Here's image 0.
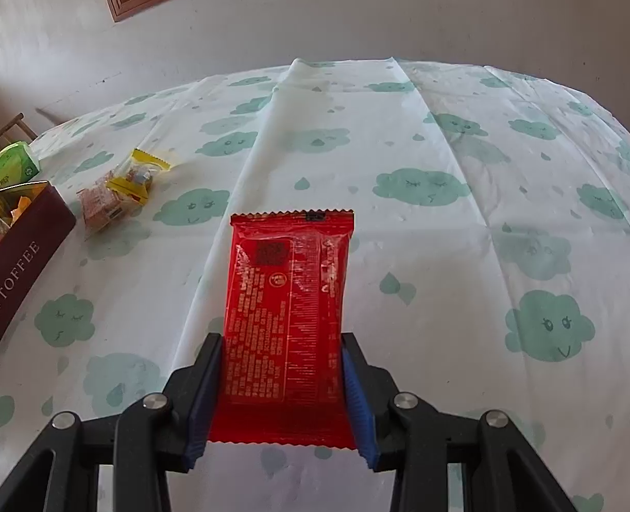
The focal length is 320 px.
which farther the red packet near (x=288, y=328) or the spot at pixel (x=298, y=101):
spot at pixel (x=298, y=101)
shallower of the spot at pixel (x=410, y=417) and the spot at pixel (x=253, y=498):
spot at pixel (x=410, y=417)
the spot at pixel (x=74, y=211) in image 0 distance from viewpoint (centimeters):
26
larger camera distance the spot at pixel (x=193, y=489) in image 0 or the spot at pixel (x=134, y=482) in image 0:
spot at pixel (x=193, y=489) in image 0
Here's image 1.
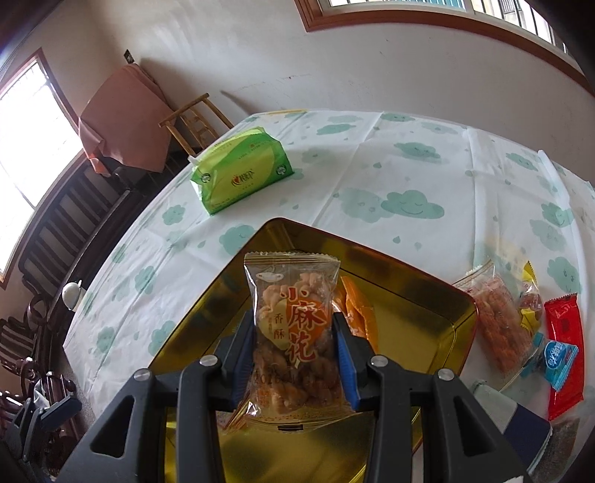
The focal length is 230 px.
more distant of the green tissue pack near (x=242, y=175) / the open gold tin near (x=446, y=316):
green tissue pack
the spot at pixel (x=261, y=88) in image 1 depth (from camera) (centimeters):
110
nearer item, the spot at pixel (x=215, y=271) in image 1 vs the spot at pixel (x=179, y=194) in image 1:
spot at pixel (x=215, y=271) in image 1
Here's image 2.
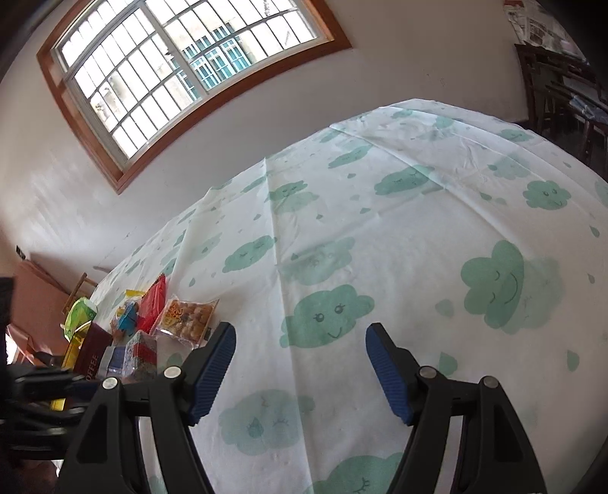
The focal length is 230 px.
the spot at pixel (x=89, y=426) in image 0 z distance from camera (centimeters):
6
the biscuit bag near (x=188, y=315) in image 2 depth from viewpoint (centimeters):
20
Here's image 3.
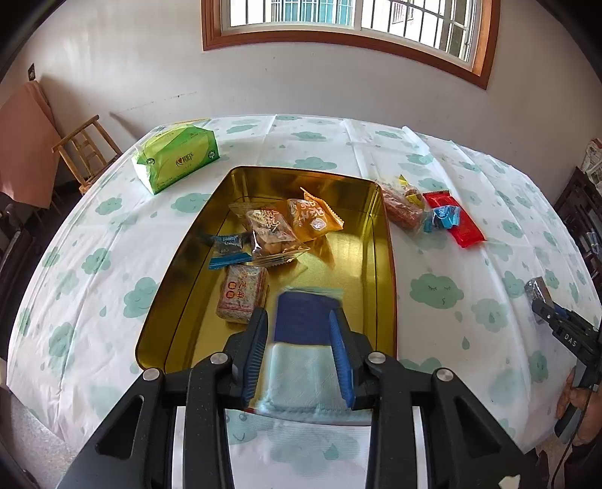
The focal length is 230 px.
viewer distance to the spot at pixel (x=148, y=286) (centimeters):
21
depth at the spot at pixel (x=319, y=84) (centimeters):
92
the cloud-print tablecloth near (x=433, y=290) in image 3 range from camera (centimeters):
22
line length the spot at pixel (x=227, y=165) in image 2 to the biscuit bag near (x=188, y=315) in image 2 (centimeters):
110
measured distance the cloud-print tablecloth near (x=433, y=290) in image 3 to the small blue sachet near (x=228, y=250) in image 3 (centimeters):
21
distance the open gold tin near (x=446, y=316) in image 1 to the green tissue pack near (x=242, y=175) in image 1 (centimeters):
27
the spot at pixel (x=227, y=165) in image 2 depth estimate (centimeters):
110
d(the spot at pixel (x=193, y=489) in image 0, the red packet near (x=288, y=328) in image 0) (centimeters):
9
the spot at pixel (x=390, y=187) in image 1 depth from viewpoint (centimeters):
24
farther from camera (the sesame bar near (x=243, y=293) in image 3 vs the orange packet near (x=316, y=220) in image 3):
orange packet
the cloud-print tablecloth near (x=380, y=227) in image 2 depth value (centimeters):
19
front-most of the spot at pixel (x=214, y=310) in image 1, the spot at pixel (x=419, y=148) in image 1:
spot at pixel (x=214, y=310) in image 1
